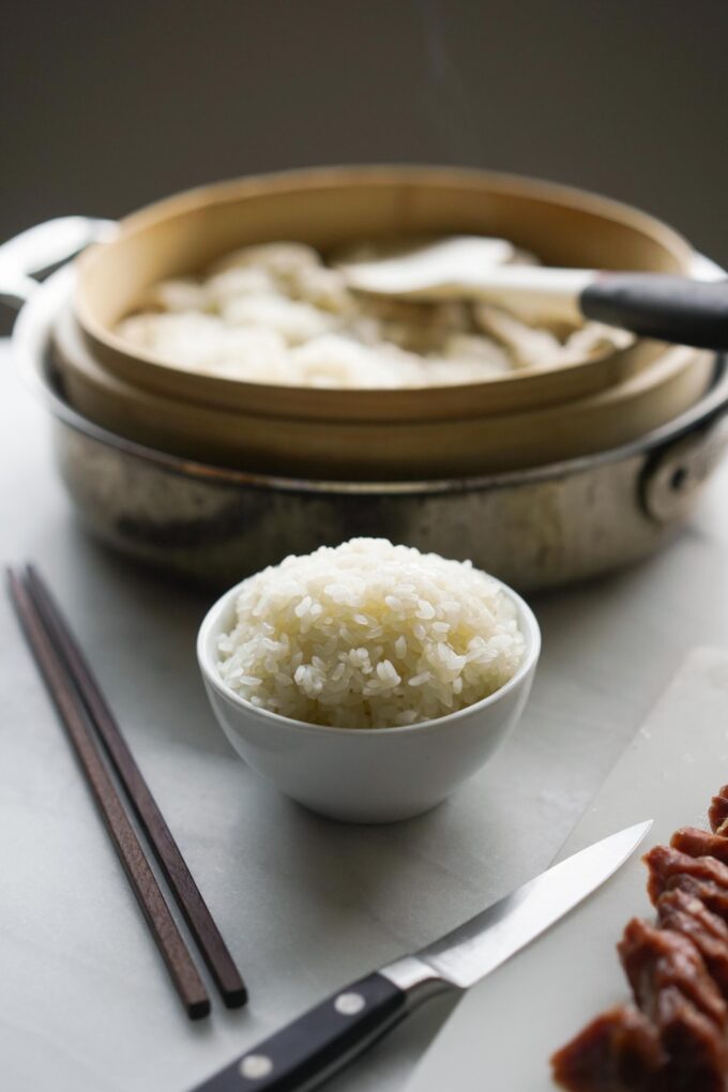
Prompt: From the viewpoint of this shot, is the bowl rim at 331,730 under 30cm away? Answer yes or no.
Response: no

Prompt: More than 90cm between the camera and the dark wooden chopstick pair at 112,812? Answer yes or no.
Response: no

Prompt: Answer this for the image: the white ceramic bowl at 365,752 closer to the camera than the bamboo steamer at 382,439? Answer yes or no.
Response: yes

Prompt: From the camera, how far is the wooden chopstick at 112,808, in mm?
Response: 572

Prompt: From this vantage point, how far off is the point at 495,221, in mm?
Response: 862

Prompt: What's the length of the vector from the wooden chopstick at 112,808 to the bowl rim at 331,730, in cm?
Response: 9.6

